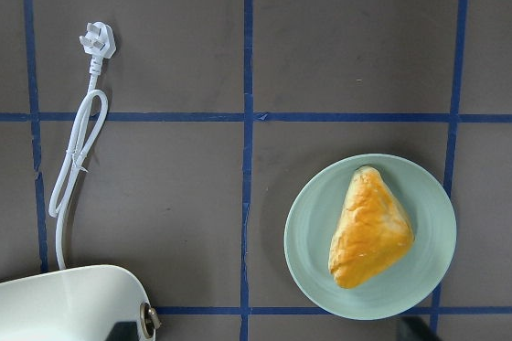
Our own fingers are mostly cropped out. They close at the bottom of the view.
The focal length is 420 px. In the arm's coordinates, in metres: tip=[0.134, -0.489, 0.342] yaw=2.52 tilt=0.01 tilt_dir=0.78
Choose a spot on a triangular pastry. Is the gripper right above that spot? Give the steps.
Triangular pastry: pixel (372, 238)
Where the gripper would land: (245, 193)
Error right in the picture: about 0.136 m
Error up in the picture: about -0.044 m
Picture right, in the arm's axes = (cos(yaw), sin(yaw)) = (cos(2.52), sin(2.52)) = (-0.813, 0.582)
Picture up, in the arm's axes = (-sin(yaw), cos(yaw)) = (-0.582, -0.813)
Move = error right * picture right + error up * picture up = 0.136 * (-0.813, 0.582) + (-0.044) * (-0.582, -0.813) = (-0.085, 0.115) m
Target = tip + move = (0.134, -0.489) + (-0.085, 0.115) = (0.049, -0.374) m
Distance to move = sqrt((-0.085)^2 + 0.115^2) = 0.143 m
Lined up (within 0.02 m)? 0.143 >= 0.02, so no
